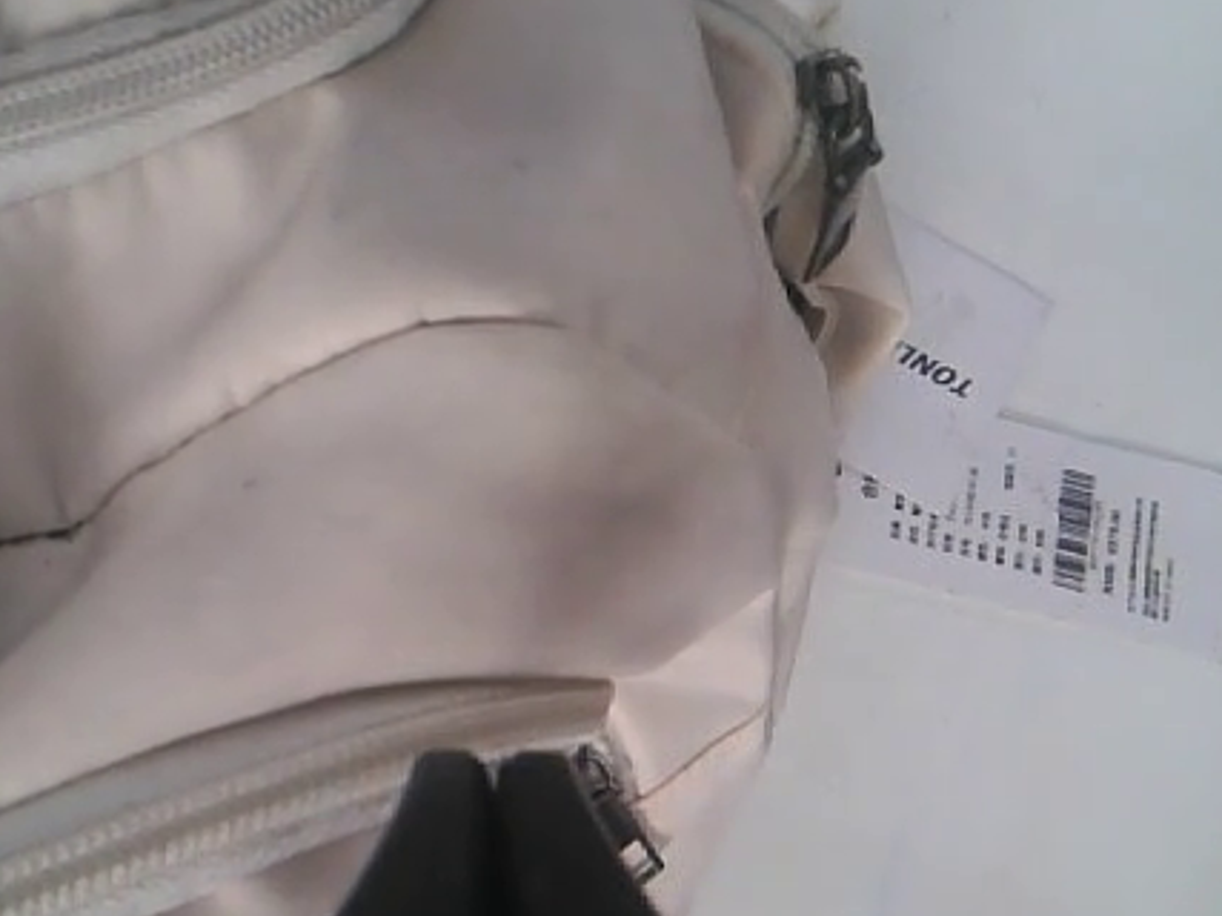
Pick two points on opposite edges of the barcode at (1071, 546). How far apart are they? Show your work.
True size ≈ 2.9 cm
Opposite edges: (1068, 587), (1079, 473)
Size in pixels = sqrt((1079 - 1068)^2 + (587 - 473)^2) = 115 px
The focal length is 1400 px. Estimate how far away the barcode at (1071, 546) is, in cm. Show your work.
Distance = focal length * true size / size in pixels = 1400 * 2.9 / 115 = 35.3 cm
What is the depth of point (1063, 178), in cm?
37.2
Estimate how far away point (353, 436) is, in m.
0.139
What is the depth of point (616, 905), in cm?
9.0
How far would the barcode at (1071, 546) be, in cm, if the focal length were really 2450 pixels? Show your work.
Distance = focal length * true size / size in pixels = 2450 * 2.9 / 115 = 61.8 cm
